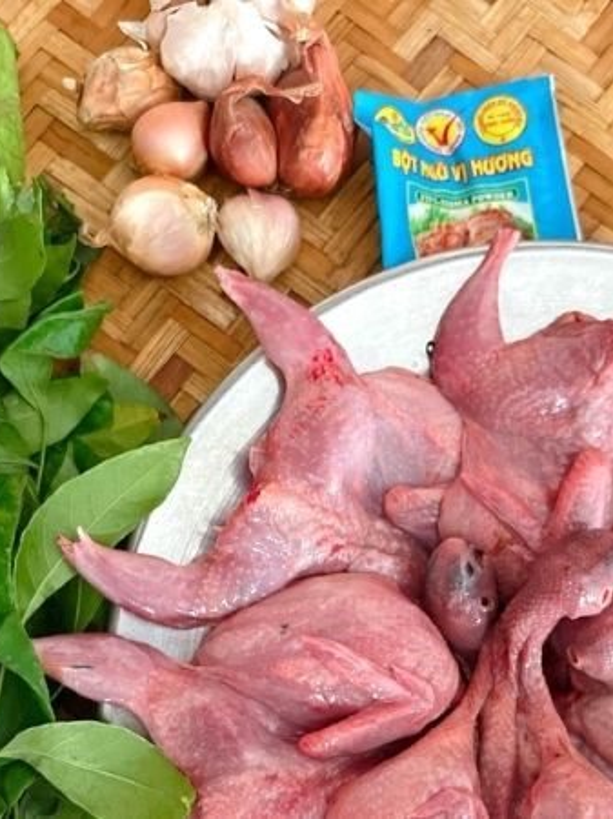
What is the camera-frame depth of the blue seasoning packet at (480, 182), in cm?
80.1
